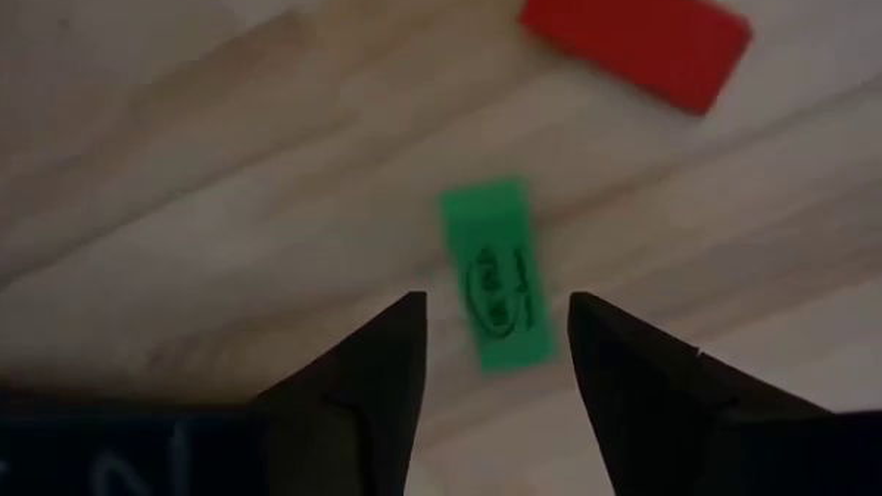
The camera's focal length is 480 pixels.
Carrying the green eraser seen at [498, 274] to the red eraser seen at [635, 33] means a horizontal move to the right in the frame.
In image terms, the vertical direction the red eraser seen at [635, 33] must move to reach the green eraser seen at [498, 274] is down.
